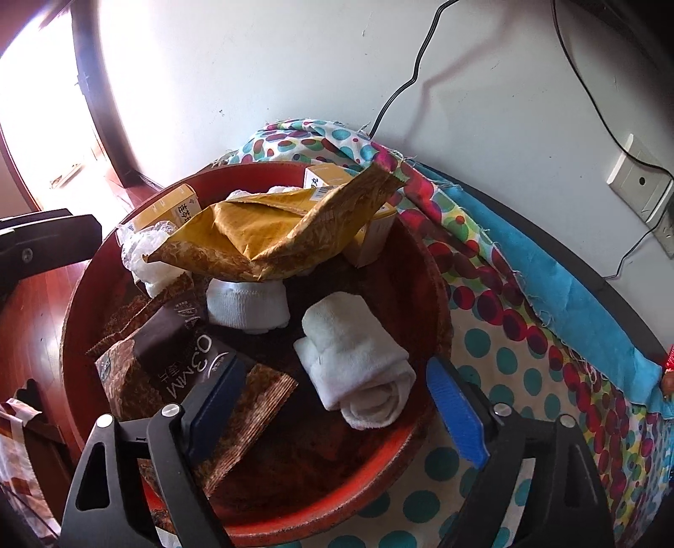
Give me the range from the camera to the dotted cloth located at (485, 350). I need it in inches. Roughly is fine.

7 inches

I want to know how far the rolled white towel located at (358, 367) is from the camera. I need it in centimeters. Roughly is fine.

12 centimeters

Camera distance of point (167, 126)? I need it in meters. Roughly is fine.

0.65 meters

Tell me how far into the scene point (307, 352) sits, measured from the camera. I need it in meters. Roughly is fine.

0.14 meters

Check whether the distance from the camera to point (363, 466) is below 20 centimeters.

Yes

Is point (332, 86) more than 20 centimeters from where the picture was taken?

Yes

